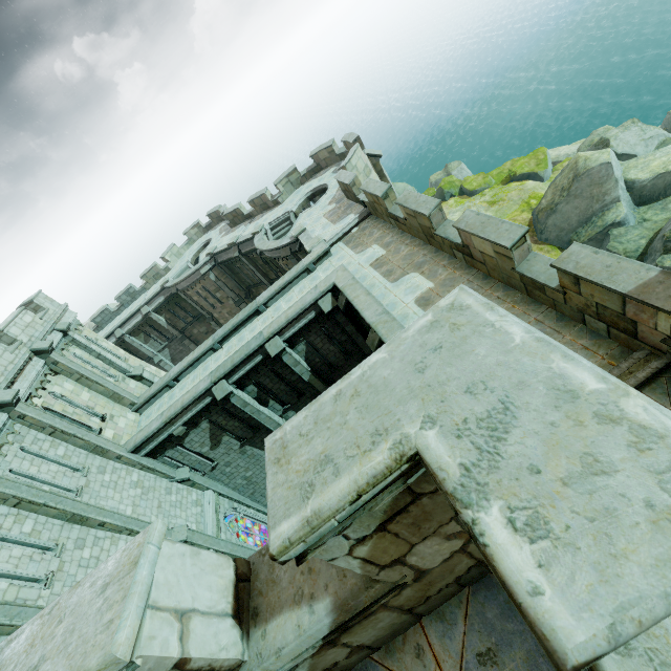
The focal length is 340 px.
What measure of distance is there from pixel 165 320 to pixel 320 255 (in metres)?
24.2

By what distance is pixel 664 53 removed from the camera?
164ft

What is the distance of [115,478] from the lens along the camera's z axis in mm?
14820

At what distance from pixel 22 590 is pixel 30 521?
2077mm

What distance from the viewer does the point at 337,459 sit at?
54.5 inches

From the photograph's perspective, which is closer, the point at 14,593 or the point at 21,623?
the point at 21,623

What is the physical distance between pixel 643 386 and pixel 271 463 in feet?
25.3

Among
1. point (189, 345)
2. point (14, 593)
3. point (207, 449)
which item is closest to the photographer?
point (14, 593)

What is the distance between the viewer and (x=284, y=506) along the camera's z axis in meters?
1.38

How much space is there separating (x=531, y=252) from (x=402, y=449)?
30.4 feet

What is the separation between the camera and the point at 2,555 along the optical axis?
10.1m

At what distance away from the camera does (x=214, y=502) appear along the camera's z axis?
17891 mm

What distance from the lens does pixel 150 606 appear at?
1.63m

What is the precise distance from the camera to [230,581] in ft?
6.87

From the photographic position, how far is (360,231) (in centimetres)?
1738

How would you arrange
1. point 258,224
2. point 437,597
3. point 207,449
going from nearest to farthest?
point 437,597
point 207,449
point 258,224

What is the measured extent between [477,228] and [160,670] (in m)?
10.2

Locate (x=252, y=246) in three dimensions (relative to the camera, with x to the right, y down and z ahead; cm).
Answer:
(-679, -722, 2733)

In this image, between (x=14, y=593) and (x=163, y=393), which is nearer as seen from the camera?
(x=14, y=593)

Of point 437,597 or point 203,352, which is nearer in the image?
point 437,597

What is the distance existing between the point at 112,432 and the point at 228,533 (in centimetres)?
773

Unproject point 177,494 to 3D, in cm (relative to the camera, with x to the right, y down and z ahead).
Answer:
(-789, 794, 1677)

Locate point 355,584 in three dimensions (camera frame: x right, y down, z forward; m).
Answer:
(0.11, 1.33, 1.79)
